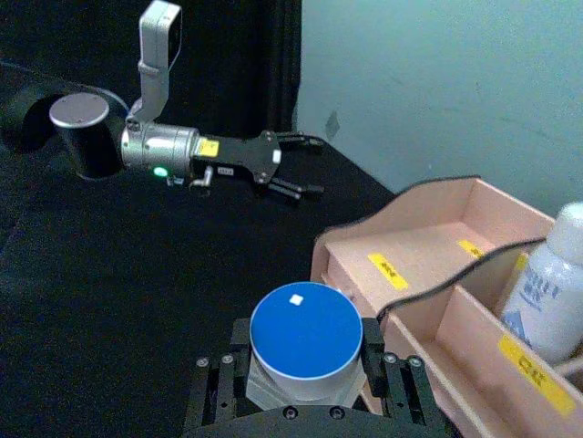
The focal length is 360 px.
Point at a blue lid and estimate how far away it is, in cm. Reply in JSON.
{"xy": [306, 326], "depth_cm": 14.9}
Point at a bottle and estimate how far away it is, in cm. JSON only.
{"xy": [543, 309], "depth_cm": 21.8}
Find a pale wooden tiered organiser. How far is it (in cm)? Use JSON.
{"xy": [430, 237], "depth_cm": 37.7}
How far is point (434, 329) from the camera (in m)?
0.30
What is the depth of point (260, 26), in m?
0.92
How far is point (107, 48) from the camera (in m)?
0.82
